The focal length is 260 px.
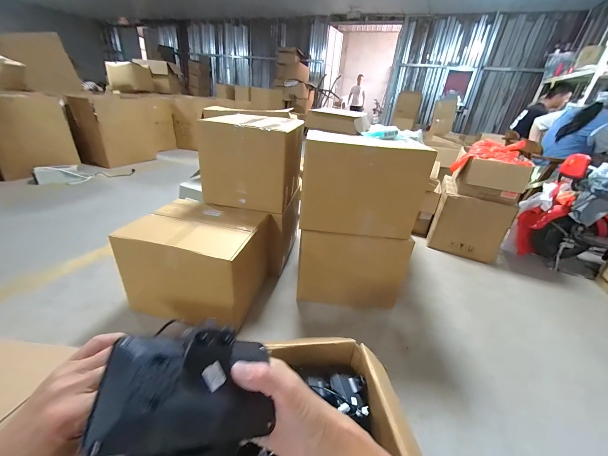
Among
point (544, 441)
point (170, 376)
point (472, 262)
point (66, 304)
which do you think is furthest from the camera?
point (472, 262)

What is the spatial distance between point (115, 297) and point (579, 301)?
2.469m

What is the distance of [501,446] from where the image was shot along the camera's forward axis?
33.31 inches

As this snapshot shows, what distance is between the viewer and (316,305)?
1.242m

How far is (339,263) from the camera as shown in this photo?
122.8 centimetres

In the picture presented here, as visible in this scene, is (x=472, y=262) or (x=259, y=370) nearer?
(x=259, y=370)

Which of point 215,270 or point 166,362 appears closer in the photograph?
point 166,362

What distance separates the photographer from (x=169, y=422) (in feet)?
0.694

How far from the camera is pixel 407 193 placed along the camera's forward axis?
1095mm

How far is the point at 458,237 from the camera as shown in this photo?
1.846 metres

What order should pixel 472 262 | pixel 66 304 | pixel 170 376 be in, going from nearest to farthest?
1. pixel 170 376
2. pixel 66 304
3. pixel 472 262

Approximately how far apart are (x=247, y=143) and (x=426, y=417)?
1310 mm

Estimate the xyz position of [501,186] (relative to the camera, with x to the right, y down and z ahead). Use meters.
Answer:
(1.268, -0.271, 1.645)

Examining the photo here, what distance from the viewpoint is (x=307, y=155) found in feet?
3.397

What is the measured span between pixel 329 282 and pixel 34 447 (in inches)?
43.10

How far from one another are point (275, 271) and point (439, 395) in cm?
91.4

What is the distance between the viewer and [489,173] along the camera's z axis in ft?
5.399

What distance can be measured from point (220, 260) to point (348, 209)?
0.596m

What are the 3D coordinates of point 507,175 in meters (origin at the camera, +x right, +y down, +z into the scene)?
(1.283, -0.336, 1.613)

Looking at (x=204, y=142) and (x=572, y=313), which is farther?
(x=572, y=313)

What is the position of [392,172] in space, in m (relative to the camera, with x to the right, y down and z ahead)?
(0.371, -0.234, 1.078)

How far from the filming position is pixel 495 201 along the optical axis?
1.691 meters

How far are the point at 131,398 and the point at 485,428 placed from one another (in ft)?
3.805
